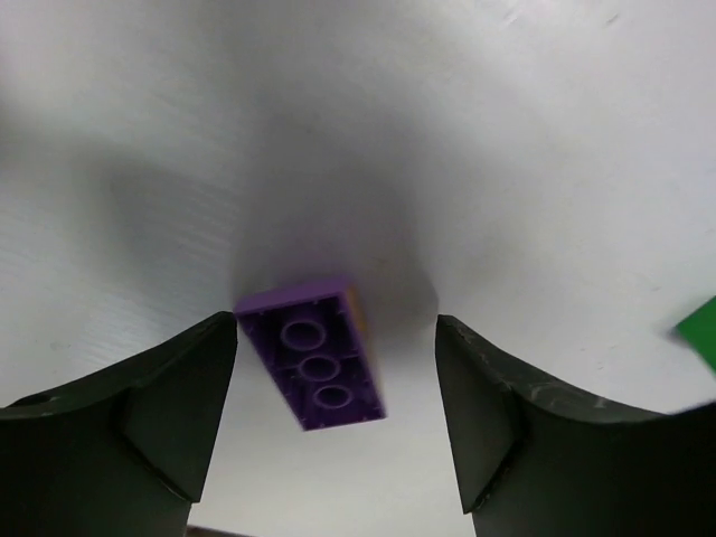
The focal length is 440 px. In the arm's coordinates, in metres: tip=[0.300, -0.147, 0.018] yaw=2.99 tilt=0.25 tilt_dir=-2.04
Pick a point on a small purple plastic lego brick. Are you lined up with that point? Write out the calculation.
Small purple plastic lego brick: at (304, 329)
Spot straight below the gripper: (333, 322)
Error right in the image ≈ -0.009 m
Error up in the image ≈ 0.006 m
Image right, in the arm's axes = (cos(yaw), sin(yaw)) = (cos(2.99), sin(2.99)) = (-0.989, 0.151)
Image up, in the arm's axes = (-sin(yaw), cos(yaw)) = (-0.151, -0.989)
Move = error right * image right + error up * image up = -0.009 * (-0.989, 0.151) + 0.006 * (-0.151, -0.989) = (0.008, -0.007) m
Target = tip + move = (0.300, -0.147) + (0.008, -0.007) = (0.308, -0.154) m
Length of the move = sqrt(0.008^2 + (-0.007)^2) = 0.011 m
Lined up (within 0.02 m)? 0.011 < 0.02, so yes
